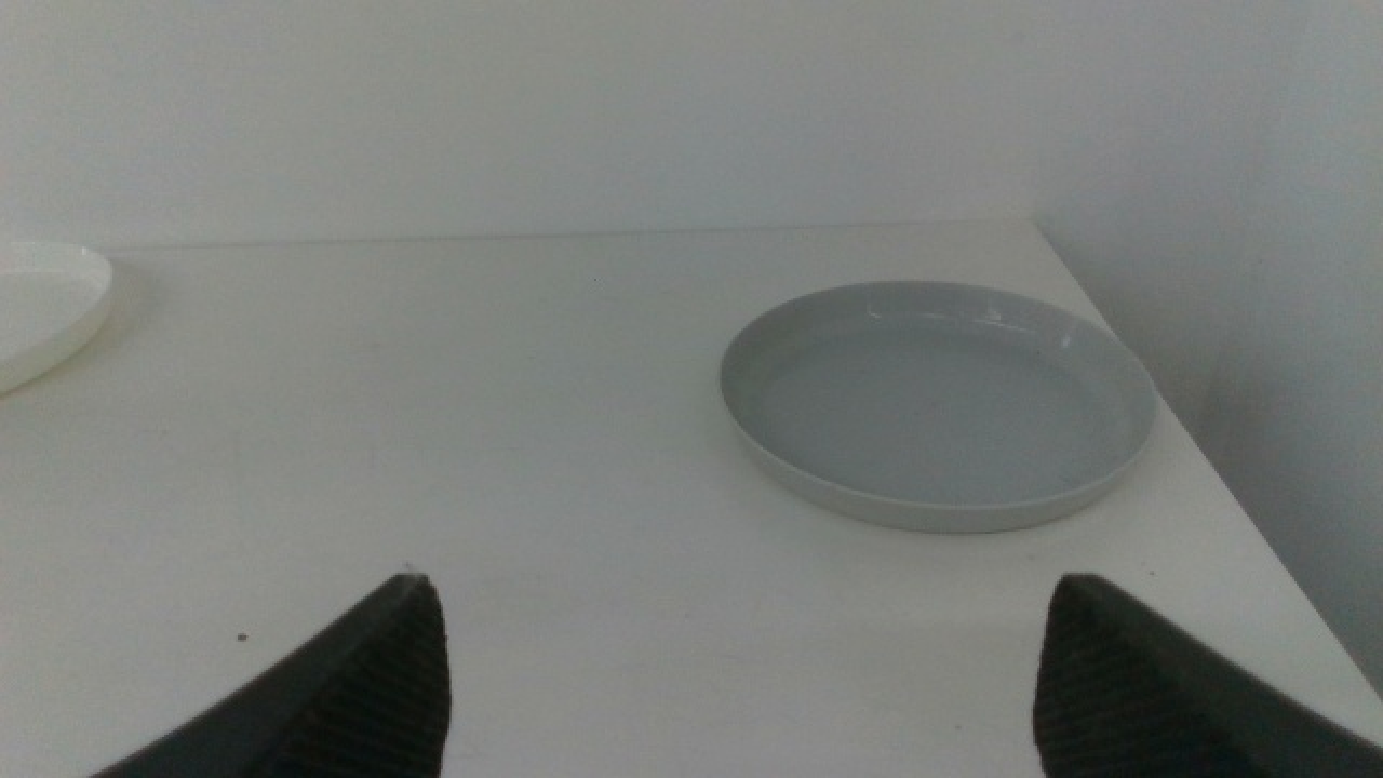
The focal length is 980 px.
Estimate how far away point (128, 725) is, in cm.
30.4
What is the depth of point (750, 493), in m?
0.396
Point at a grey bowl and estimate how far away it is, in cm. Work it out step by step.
Position in the image: (932, 400)
Endpoints: (724, 407), (1157, 407)
Span in the image = 1157 − 724 = 433 px
Actual span ≈ 18.0 cm
Distance from the camera = focal length × actual span / span in the image = 980 × 18.0 / 433 = 40.7 cm
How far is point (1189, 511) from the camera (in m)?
0.376
